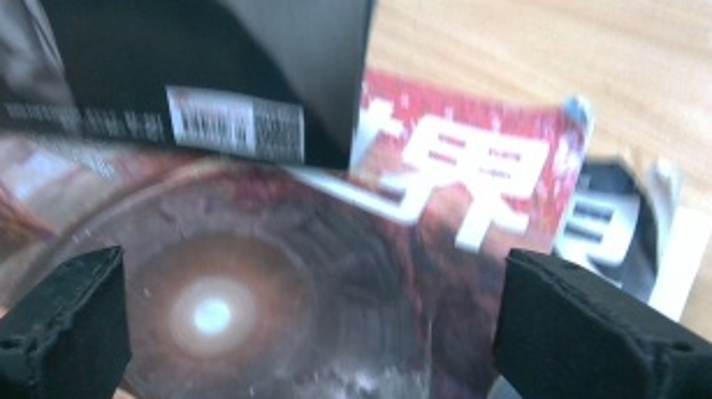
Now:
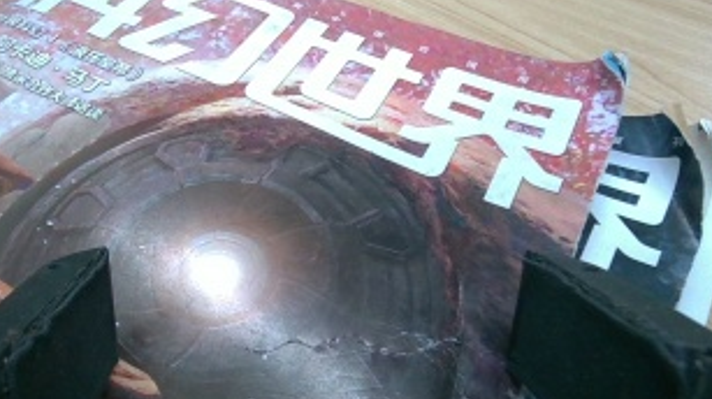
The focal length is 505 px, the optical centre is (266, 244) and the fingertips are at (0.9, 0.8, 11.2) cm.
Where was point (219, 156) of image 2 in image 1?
[215, 208]
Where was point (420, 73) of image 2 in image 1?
[401, 123]
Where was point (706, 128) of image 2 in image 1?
[663, 171]
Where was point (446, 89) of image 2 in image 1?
[424, 137]
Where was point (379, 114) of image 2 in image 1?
[361, 165]
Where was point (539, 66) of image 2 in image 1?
[511, 110]
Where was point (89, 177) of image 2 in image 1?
[101, 229]
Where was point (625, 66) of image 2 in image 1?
[586, 109]
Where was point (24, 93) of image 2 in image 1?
[46, 153]
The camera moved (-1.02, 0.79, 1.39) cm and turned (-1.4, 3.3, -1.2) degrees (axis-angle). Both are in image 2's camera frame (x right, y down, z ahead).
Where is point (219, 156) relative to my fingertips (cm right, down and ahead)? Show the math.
Match in image 1: (215, 208)
Lens distortion: small
Corrected for the turn = (215, 208) rotated by (1.4, -3.3, 1.2) degrees = (186, 194)
Parallax in y = 194 - 156 = 38 px
Pixels from centre = 194 - 244 = -50 px
Depth = (focal length * move down - pixels from centre * move ahead) / parallax = (505 * 0.79 - (-50) * 1.39) / 38 = (398.95 - (-69.5)) / 38 = 468.45 / 38 = 12.3 cm
Right of the camera = (x - centre x) * depth / focal length = (219 - 266) * 12.3 / 505 = -1.1 cm
Down from the camera = (y - centre y) * depth / focal length = (156 - 244) * 12.3 / 505 = -2.1 cm
From the fingertips = (right, down, depth) - fingertips = (-1.1, -2.1, 12.3) - (0.9, 0.8, 11.2) = (-2.0, -2.9, 1.1) cm
Between the fingers? no
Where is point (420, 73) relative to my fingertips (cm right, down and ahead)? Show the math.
Match in image 1: (401, 123)
Lens distortion: small
Corrected for the turn = (401, 123) rotated by (1.4, -3.3, 1.2) degrees = (374, 114)
Parallax in x = 374 - 420 = -46 px
Pixels from centre = 374 - 266 = 108 px
Depth = (focal length * move right - pixels from centre * move ahead) / parallax = (505 * (-1.02) - 108 * 1.39) / (-46) = (-515.1 - 150.12) / (-46) = -665.22 / (-46) = 14.5 cm
Right of the camera = (x - centre x) * depth / focal length = (420 - 266) * 14.5 / 505 = 4.4 cm
Down from the camera = (y - centre y) * depth / focal length = (73 - 244) * 14.5 / 505 = -4.9 cm
From the fingertips = (right, down, depth) - fingertips = (4.4, -4.9, 14.5) - (0.9, 0.8, 11.2) = (3.5, -5.7, 3.3) cm
Between the fingers? no
